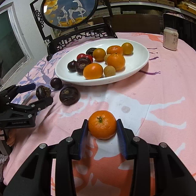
1. gripper aperture needed for the small orange at 102,124? Use inches.
1.4
2. camera to the dark plum at 56,83 distance pls
Use inches.
7.9
3. Can you estimate how far the small orange at 102,124 is from the pink drink can at 170,39? Use inches.
14.8
4. Which is closest to the camera between the small orange at 102,124 and the pink drink can at 170,39?
small orange
